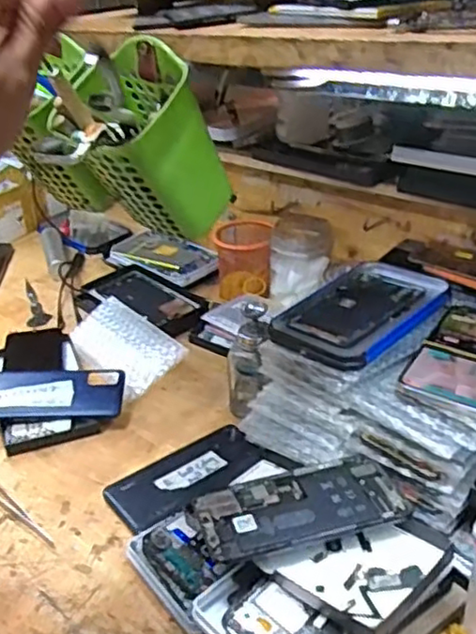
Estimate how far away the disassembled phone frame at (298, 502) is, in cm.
52.6
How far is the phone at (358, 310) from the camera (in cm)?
62.0
